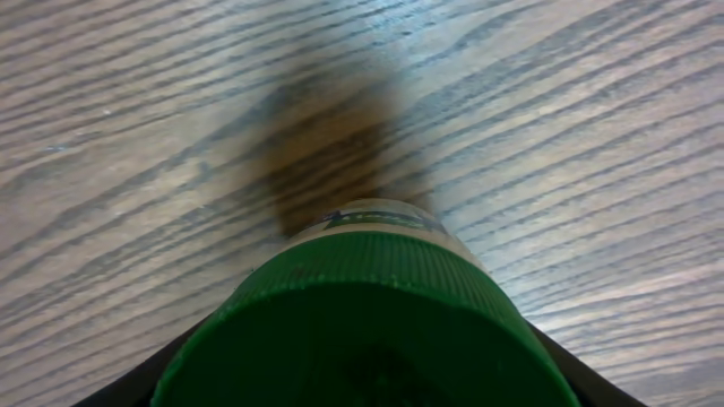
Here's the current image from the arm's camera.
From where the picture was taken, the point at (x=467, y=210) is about fourteen centimetres away.
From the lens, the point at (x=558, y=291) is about sixteen centimetres away.
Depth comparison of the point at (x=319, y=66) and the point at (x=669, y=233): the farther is the point at (x=669, y=233).
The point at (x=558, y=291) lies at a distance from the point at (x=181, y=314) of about sixteen centimetres.
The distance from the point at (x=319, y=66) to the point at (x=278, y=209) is six centimetres.
